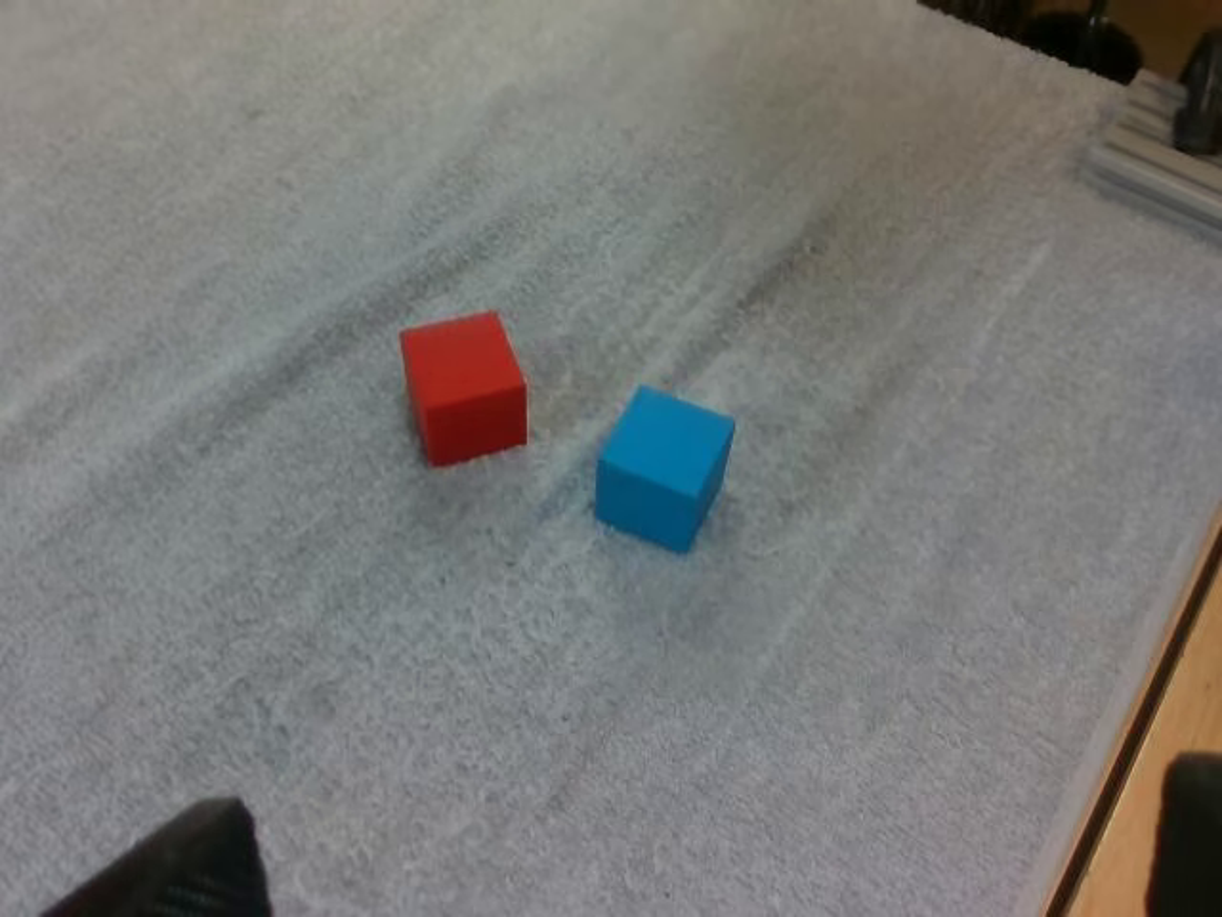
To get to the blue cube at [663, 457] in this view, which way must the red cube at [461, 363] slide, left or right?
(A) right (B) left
A
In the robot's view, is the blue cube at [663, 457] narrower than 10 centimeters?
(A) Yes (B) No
A
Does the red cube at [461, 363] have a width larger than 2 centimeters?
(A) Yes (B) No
A
